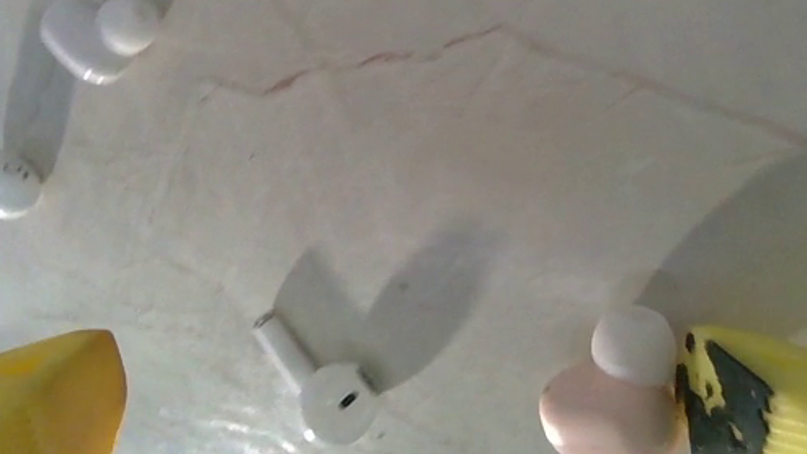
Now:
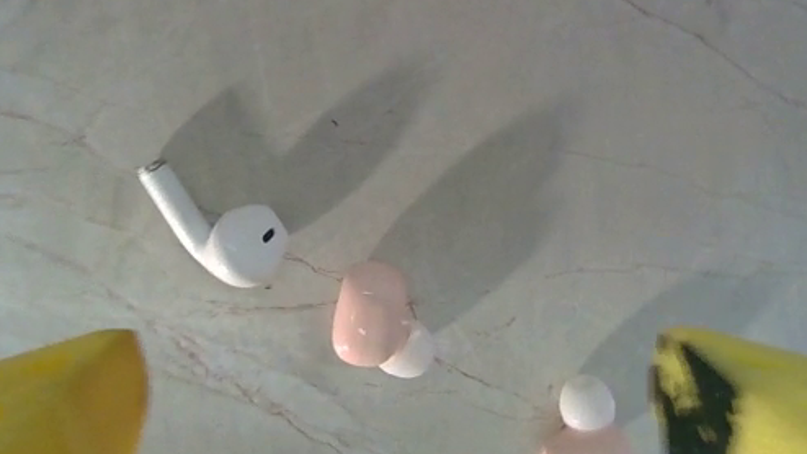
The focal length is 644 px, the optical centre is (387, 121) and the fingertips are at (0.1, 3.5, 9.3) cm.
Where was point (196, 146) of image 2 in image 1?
[297, 299]
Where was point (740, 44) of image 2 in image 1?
out of view
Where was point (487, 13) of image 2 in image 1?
[543, 160]
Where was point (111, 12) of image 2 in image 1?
[216, 187]
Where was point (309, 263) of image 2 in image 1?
[409, 419]
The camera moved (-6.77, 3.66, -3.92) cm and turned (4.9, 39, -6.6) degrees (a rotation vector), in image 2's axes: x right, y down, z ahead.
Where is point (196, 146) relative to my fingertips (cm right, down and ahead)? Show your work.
Same point in image 1: (297, 299)
Lens distortion: small
With the camera's turn undone = (297, 299) rotated by (-4.9, -39, 6.6) degrees = (-362, 412)
Parallax in x = -362 - 196 = -558 px
Pixels from centre = -362 - 387 = -749 px
Depth = (focal length × move right - pixels from centre × move ahead) / parallax = (644 × (-6.77) - (-749) × (-3.92)) / (-558) = (-4359.88 - 2936.08) / (-558) = -7295.96 / (-558) = 13.1 cm
Right of the camera = (x - centre x) × depth / focal length = (196 - 387) × 13.1 / 644 = -3.9 cm
Down from the camera = (y - centre y) × depth / focal length = (146 - 121) × 13.1 / 644 = 0.5 cm
Offset = (right, down, depth) - fingertips = (-3.9, 0.5, 13.1) - (0.1, 3.5, 9.3) = (-4.0, -3.0, 3.8) cm
Between the fingers? no
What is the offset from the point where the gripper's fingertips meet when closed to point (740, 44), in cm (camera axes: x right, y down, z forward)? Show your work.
Same point in image 1: out of view, so can't triangulate
Depth ≈ 14.3 cm
Right of the camera = (x - centre x) × depth / focal length = (740 - 387) × 14.3 / 644 = 7.8 cm
Down from the camera = (y - centre y) × depth / focal length = (44 - 121) × 14.3 / 644 = -1.7 cm
Offset = (right, down, depth) - fingertips = (7.8, -1.7, 14.3) - (0.1, 3.5, 9.3) = (7.7, -5.2, 5.0) cm
Between the fingers? no
